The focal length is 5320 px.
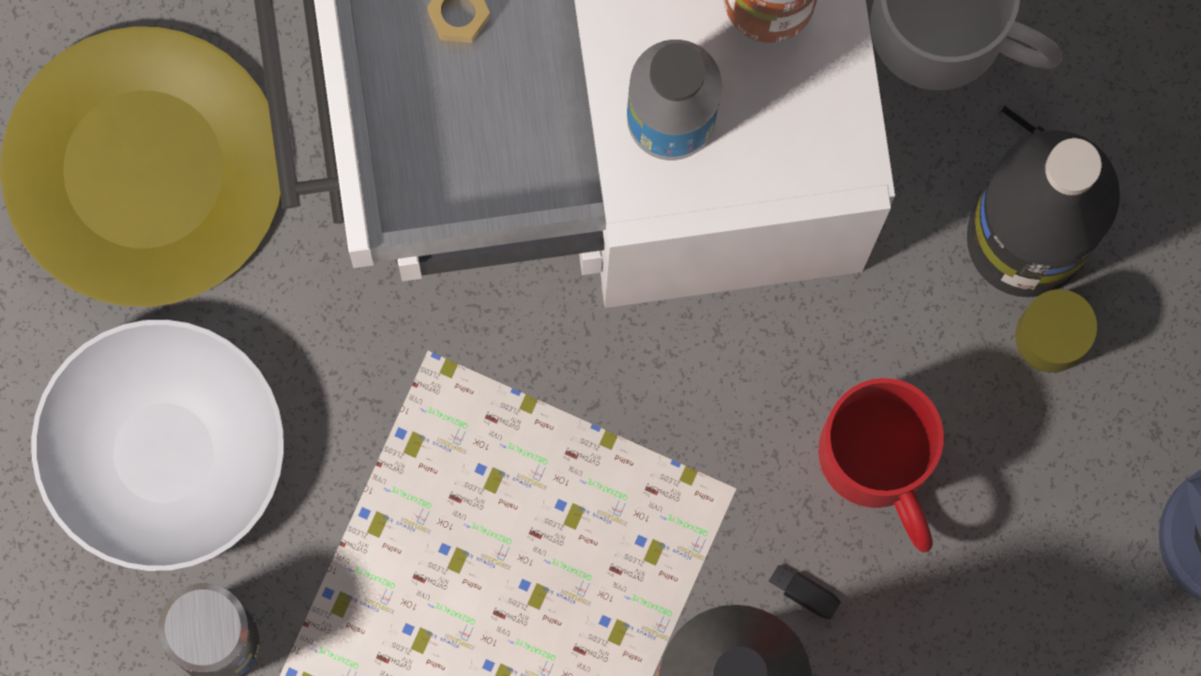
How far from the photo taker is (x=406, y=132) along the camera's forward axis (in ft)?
10.26

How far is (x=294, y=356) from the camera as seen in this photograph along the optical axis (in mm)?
3307

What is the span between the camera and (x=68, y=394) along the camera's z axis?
3.27 m

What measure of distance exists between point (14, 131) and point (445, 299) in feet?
0.94

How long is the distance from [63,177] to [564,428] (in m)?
0.35

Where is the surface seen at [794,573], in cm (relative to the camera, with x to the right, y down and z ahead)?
(12.0, 14.6, 329.4)

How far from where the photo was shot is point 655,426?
3.30 metres

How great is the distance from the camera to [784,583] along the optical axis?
10.781 feet

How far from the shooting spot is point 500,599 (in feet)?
10.79

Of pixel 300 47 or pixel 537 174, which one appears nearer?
pixel 537 174

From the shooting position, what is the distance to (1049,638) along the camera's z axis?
329.0cm

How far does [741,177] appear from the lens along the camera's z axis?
3040mm

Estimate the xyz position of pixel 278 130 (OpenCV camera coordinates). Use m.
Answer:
(-0.187, -0.121, 3.087)

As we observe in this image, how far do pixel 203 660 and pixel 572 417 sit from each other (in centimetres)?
30.2

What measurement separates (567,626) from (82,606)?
0.30m

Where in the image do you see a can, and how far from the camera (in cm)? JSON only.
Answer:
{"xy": [208, 632], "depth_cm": 315.2}

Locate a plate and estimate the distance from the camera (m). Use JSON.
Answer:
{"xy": [140, 166], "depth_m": 3.316}
